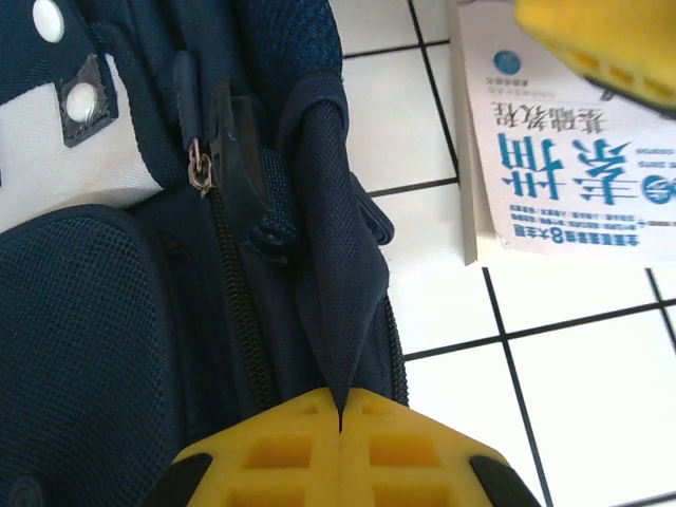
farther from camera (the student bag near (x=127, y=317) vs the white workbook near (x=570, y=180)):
The white workbook
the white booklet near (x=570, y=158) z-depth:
25 cm
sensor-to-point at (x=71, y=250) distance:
17 cm
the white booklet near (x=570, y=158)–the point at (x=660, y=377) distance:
14 cm
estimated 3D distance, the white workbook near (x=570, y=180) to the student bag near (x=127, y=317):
24 cm
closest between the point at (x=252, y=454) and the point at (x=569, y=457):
The point at (x=252, y=454)
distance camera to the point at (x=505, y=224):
22 cm
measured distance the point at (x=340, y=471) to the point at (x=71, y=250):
16 cm
